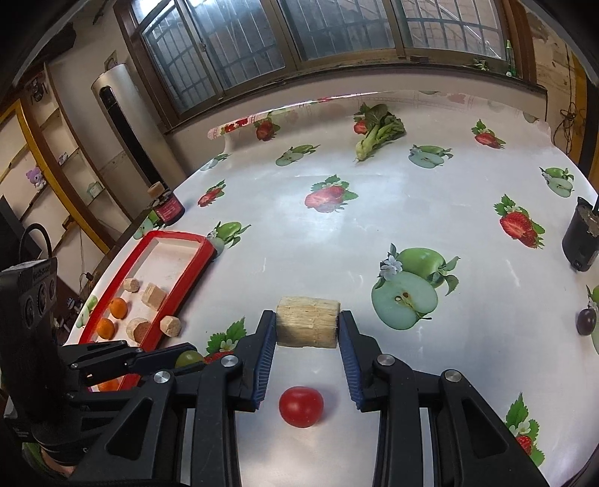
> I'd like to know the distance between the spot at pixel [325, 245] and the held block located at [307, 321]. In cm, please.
14.9 cm
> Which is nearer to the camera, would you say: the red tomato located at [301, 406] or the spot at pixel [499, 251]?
the red tomato located at [301, 406]
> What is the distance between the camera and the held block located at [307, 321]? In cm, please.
11.6 cm
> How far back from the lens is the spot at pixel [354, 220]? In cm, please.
26.9 cm
